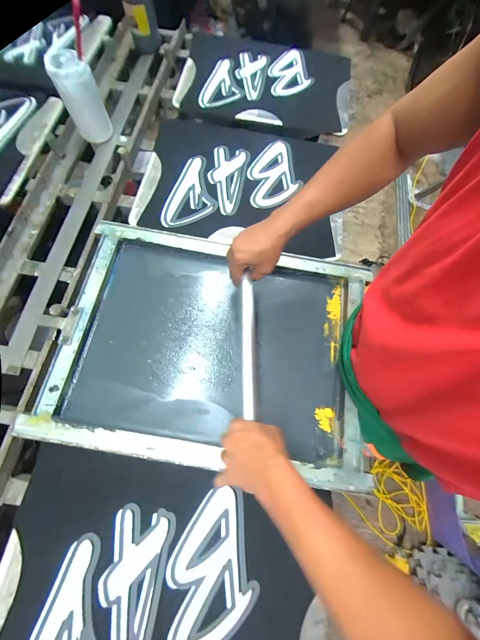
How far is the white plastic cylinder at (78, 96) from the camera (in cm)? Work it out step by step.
Opposite edges: (56, 48), (107, 141)
Real size: about 27.7 cm
Apparent size = sqrt((107 - 56)^2 + (141 - 48)^2) = 106 px
Focal length: about 250 px
Depth = focal length * real size / apparent size = 250 * 27.7 / 106 = 65.3 cm
